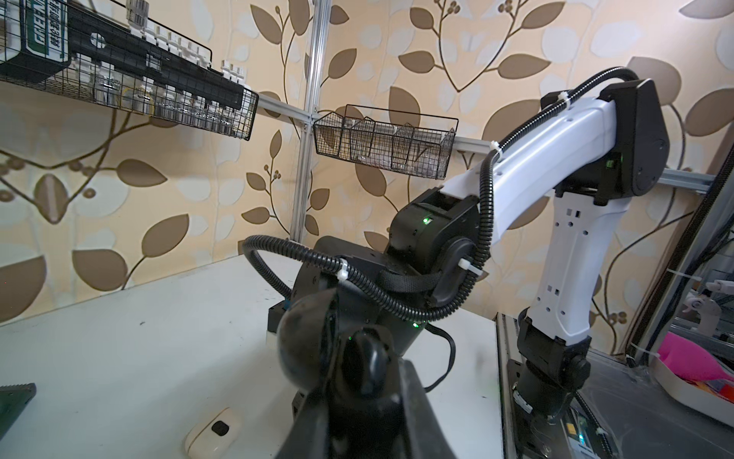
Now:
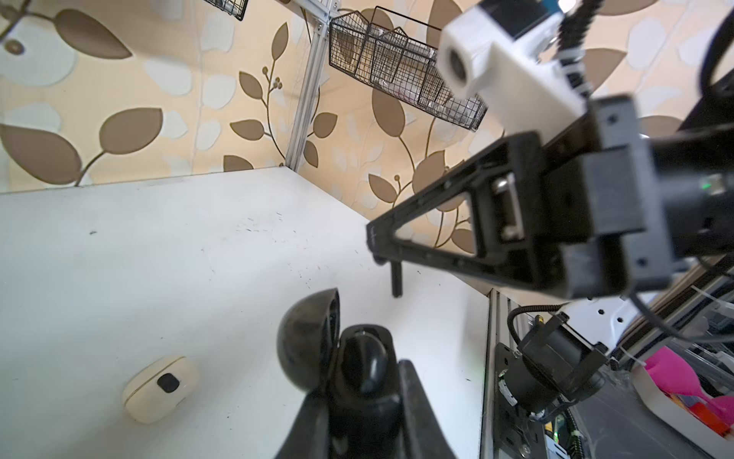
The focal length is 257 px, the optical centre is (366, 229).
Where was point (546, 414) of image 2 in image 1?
[557, 412]
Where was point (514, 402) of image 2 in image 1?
[529, 409]
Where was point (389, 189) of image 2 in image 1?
[383, 240]
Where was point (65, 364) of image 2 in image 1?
[136, 428]
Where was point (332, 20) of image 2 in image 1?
[314, 120]
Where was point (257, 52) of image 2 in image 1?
[259, 156]
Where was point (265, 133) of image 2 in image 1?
[270, 216]
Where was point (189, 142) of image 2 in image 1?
[210, 236]
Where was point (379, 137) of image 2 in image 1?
[367, 199]
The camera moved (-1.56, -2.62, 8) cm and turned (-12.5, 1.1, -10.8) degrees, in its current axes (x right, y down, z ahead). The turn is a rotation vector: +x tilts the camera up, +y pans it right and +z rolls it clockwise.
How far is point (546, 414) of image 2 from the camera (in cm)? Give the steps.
Same point in image 1: (557, 412)
Lens distortion: small, but non-square pixels can throw off triangulation
Depth by eye: about 36.9 cm
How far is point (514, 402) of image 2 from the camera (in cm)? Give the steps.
Same point in image 1: (529, 409)
Lens distortion: small, but non-square pixels can throw off triangulation
Depth by eye: about 38.5 cm
